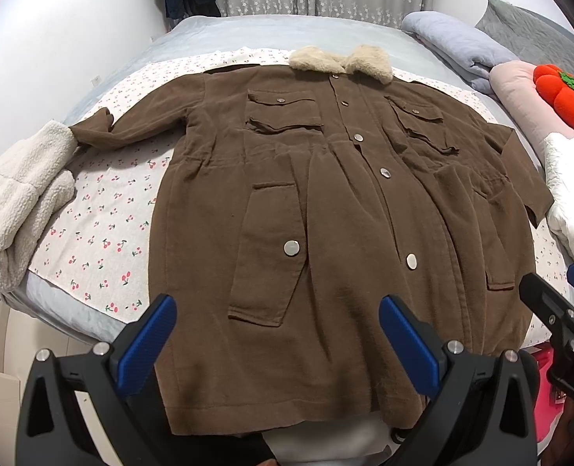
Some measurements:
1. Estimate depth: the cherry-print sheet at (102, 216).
26.8 centimeters.
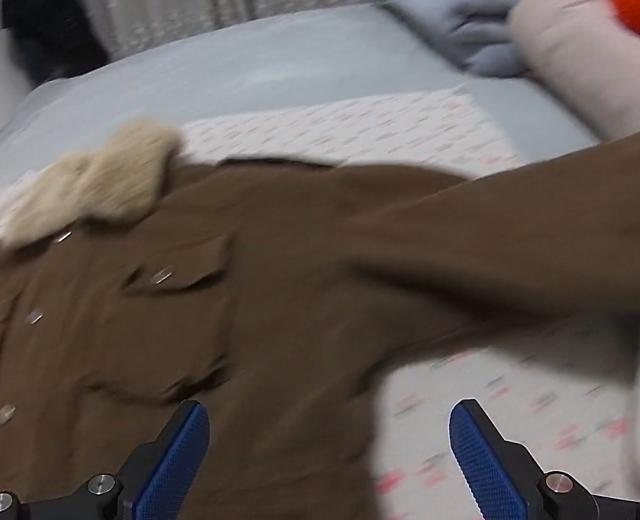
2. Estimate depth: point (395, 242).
26.6 centimeters.
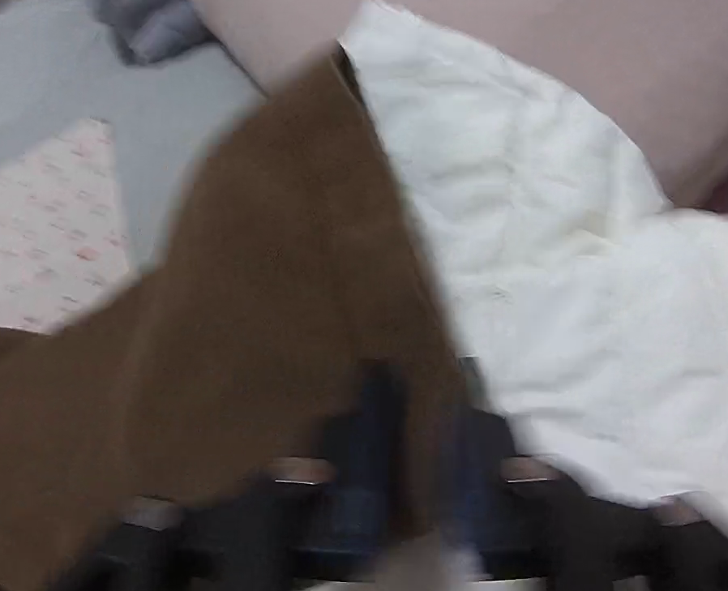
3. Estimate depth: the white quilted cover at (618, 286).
13.1 centimeters.
